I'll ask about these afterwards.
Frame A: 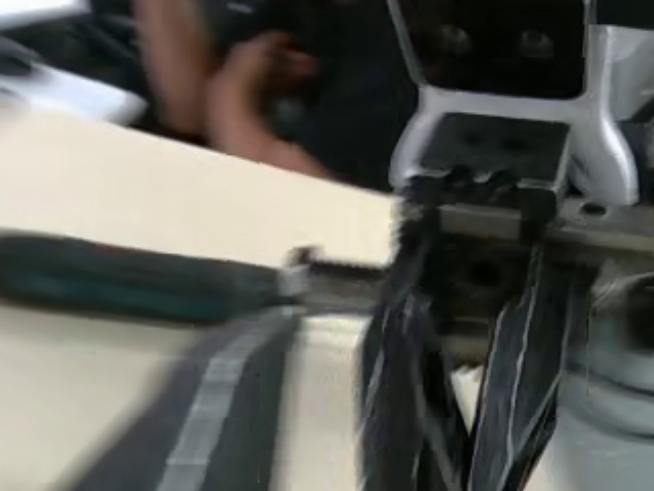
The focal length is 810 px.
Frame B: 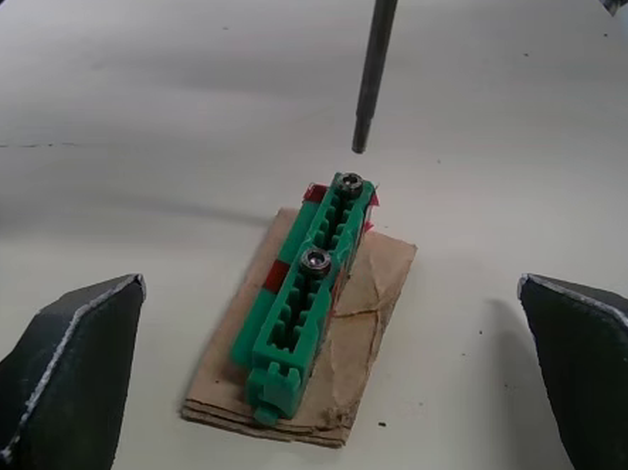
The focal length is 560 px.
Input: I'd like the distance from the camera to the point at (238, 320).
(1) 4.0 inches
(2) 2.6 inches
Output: 1
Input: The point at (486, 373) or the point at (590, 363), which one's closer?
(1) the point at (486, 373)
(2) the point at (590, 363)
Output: 2
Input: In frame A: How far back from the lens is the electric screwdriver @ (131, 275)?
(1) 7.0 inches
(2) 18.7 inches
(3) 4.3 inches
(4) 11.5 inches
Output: 2
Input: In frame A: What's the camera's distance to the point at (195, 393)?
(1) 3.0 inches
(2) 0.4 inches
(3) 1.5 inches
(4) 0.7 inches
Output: 1
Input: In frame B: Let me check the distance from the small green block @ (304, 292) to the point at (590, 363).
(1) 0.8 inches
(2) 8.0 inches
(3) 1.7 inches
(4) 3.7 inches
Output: 3
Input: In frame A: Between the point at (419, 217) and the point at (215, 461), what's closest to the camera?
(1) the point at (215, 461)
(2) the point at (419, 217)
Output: 1
